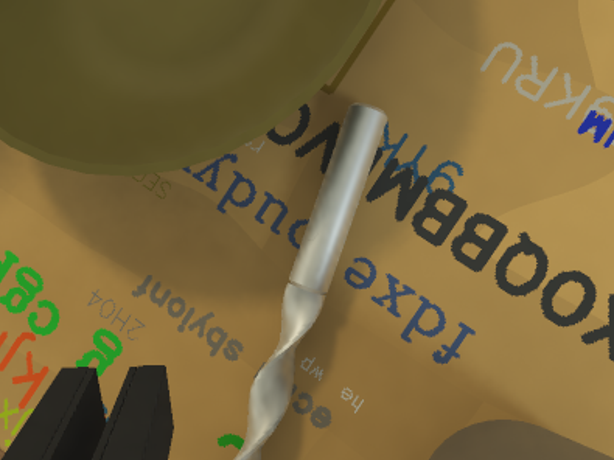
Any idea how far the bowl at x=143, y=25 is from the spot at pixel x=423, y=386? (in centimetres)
15.0
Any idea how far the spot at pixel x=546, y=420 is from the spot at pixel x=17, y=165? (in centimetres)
19.2
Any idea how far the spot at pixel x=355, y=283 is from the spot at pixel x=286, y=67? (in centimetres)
7.0
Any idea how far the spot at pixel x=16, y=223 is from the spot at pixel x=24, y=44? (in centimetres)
6.2
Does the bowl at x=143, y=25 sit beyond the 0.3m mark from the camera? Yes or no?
no
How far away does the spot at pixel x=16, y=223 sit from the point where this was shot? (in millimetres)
203
